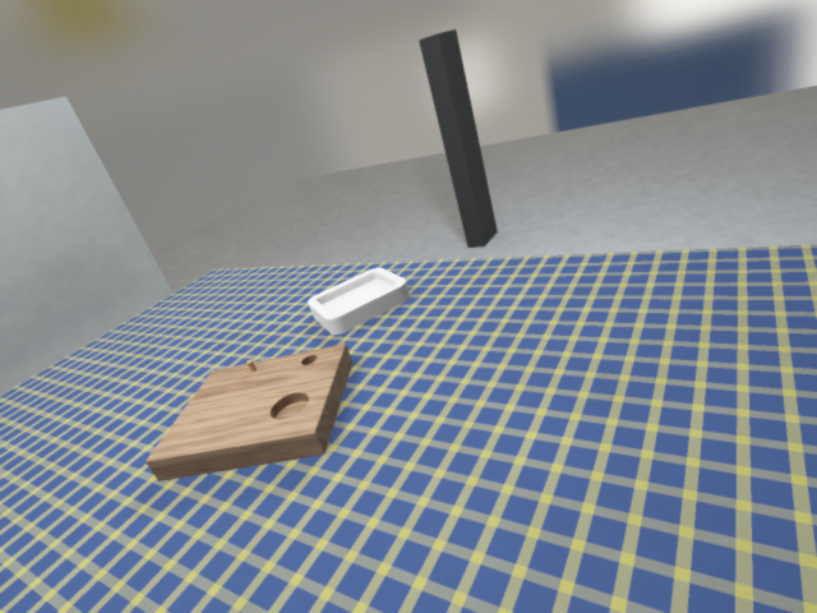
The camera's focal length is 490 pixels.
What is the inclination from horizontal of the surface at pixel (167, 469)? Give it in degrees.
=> 90°
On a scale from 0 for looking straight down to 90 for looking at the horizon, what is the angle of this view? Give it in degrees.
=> 65°
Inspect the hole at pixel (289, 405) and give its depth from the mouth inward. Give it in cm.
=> 0.7 cm
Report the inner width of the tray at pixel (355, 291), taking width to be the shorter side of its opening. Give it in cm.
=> 5.0 cm
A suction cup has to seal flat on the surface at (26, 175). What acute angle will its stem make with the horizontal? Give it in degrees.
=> 0°
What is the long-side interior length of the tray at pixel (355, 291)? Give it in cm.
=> 6.3 cm
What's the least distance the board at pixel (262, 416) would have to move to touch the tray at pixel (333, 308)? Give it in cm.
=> 4.8 cm
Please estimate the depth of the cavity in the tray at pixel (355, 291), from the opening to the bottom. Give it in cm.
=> 0.8 cm
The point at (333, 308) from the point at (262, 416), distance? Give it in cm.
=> 15.4 cm
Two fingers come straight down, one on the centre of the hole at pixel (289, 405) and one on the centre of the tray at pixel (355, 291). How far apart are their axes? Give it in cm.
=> 15.6 cm
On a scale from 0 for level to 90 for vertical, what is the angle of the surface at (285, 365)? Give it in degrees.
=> 0°
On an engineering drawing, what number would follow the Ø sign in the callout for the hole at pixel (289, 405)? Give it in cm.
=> 2.5 cm
